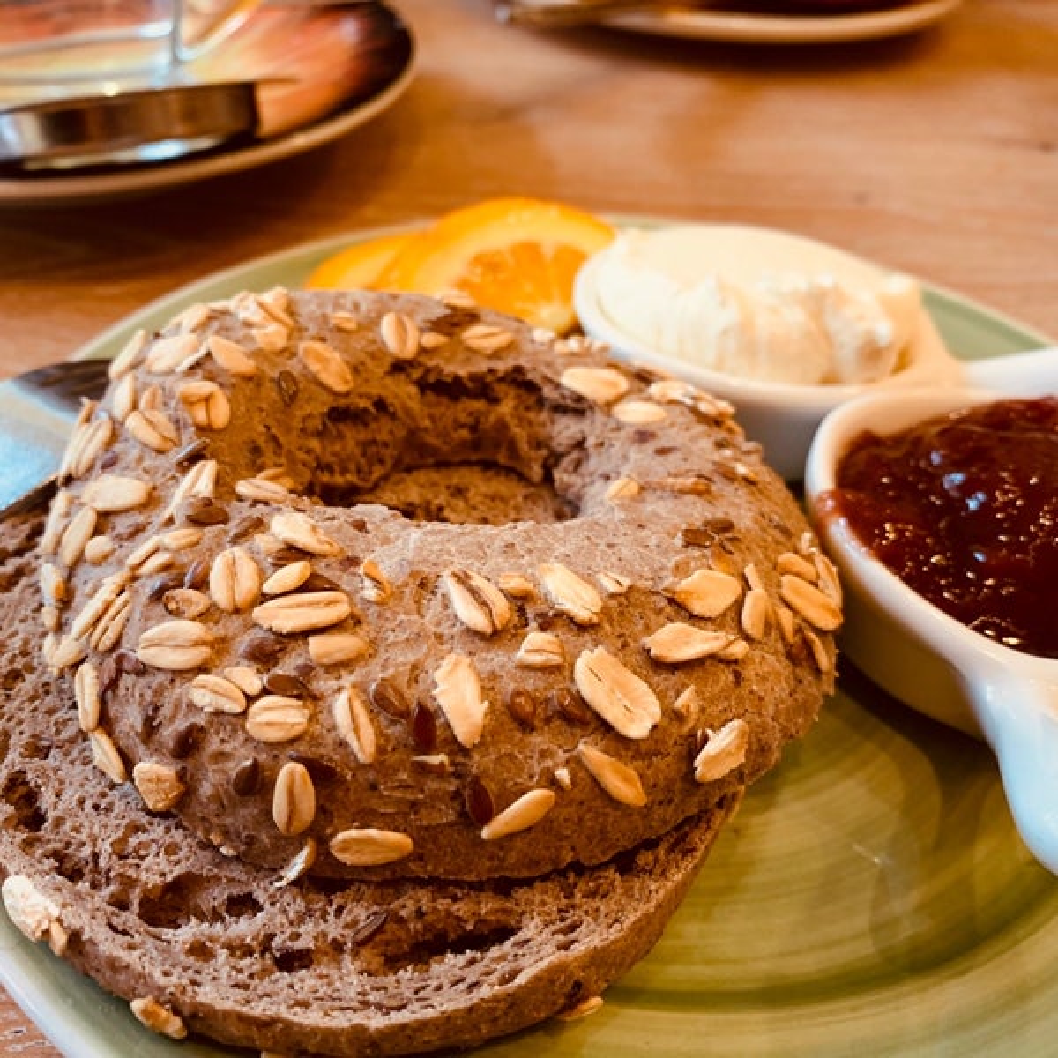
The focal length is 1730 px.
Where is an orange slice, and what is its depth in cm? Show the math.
Position in the image: (503, 258)
Opposite edges: (383, 268), (609, 242)
Span in pixels = √((609 − 383)² + (268 − 242)²) = 227 px
Actual span ≈ 4.6 cm
Distance = focal length × actual span ÷ span in pixels = 1730 × 4.6 ÷ 227 = 35.1 cm
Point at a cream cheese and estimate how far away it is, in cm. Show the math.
Position in the image: (759, 302)
Opposite edges: (596, 274), (914, 330)
Span in pixels = √((914 − 596)² + (330 − 274)²) = 323 px
Actual span ≈ 6.0 cm
Distance = focal length × actual span ÷ span in pixels = 1730 × 6.0 ÷ 323 = 32.1 cm
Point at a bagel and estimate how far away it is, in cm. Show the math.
Position in the image: (422, 593)
Opposite edges: (48, 536), (831, 649)
Span in pixels = √((831 − 48)² + (649 − 536)²) = 791 px
Actual span ≈ 11.6 cm
Distance = focal length × actual span ÷ span in pixels = 1730 × 11.6 ÷ 791 = 25.4 cm
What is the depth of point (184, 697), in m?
0.24
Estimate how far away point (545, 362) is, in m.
0.30
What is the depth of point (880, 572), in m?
0.28
